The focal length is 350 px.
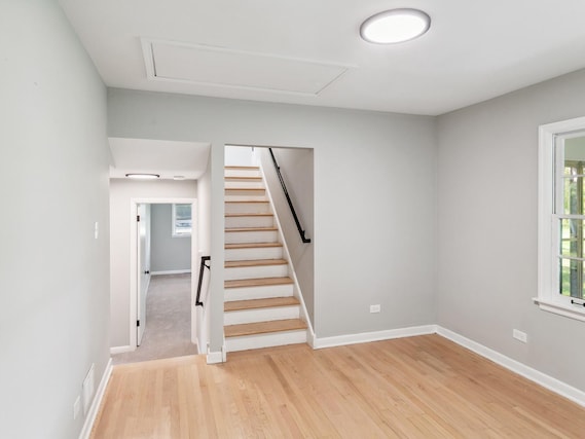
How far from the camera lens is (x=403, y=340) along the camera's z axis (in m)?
3.83

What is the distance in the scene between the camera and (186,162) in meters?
3.91

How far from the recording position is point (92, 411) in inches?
91.9

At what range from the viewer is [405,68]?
2603 mm

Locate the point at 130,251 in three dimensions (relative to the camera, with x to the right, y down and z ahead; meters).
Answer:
(-2.40, 0.47, 5.17)

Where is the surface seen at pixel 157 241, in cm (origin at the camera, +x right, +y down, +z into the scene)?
(-397, 64, 1031)

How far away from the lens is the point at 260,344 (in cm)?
357

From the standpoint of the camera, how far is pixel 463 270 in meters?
3.71

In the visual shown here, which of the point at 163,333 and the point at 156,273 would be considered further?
the point at 156,273

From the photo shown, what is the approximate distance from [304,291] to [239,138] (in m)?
1.78

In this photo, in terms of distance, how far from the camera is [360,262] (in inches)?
149

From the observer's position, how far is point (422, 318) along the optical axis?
4027 mm

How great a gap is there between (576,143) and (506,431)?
2168 millimetres

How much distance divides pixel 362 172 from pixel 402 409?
2.26 meters

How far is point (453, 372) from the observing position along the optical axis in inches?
121

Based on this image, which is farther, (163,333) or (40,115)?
(163,333)

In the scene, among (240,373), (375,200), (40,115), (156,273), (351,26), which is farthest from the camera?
(156,273)

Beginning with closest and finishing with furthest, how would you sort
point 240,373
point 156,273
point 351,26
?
point 351,26 < point 240,373 < point 156,273

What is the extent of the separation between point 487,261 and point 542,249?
0.57 m

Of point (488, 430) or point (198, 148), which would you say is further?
point (198, 148)

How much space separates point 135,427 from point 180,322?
4.51 meters

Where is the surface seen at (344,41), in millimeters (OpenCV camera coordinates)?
(324, -1102, 2179)

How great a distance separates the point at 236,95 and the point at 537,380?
353cm
